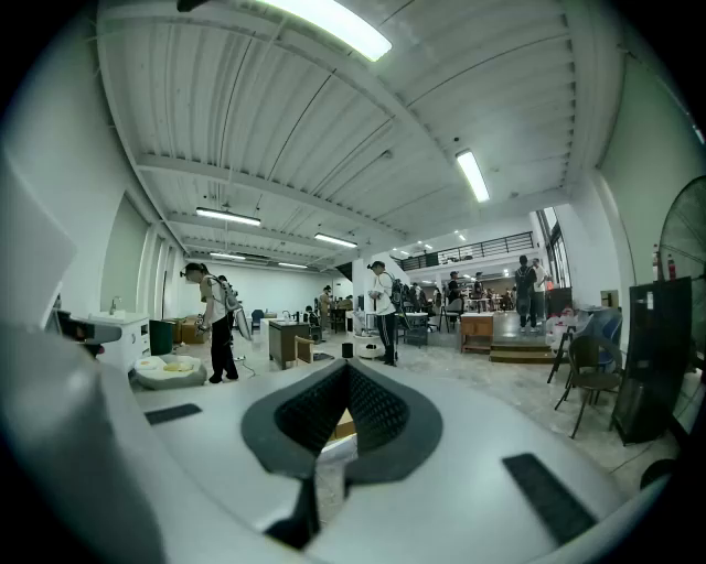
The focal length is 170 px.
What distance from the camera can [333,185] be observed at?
239.5 centimetres

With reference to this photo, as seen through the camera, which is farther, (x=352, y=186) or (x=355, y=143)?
(x=352, y=186)

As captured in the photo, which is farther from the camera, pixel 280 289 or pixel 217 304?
pixel 280 289

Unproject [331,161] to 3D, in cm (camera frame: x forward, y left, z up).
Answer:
(189.5, 24.8, 150.9)

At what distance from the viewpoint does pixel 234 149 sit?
144.7cm

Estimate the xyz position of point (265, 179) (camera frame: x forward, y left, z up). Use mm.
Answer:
(2097, 1263, 1463)

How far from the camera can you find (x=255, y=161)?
174.8 centimetres

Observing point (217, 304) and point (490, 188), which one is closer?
point (217, 304)

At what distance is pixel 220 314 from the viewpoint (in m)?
1.600

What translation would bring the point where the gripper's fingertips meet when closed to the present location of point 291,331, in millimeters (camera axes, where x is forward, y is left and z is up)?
(2244, 873, -748)

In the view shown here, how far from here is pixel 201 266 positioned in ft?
5.406

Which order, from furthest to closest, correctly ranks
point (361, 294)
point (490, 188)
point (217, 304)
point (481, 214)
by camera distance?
point (361, 294) > point (481, 214) > point (490, 188) > point (217, 304)

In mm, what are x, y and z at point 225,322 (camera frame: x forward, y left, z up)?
(1658, 1472, -527)

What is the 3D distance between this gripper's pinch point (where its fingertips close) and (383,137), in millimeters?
2186

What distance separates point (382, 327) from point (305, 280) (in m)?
4.062

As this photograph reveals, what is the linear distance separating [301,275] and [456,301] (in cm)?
496.8

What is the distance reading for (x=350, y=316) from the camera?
5128mm

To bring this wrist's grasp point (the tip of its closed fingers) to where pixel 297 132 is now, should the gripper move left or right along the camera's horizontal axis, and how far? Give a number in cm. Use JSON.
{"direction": "left", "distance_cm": 57.4}

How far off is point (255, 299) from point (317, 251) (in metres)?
2.656

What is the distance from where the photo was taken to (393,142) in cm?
158.0

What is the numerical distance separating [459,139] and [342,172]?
5.098 feet

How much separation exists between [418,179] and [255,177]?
94.31 inches

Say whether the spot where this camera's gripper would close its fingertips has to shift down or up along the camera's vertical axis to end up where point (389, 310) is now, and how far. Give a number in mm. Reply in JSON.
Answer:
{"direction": "down", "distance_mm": 467}

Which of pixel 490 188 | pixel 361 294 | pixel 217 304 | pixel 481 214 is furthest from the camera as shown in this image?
pixel 361 294

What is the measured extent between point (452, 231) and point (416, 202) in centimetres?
136.7

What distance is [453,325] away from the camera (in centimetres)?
393.5

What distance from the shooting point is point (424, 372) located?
7.152ft
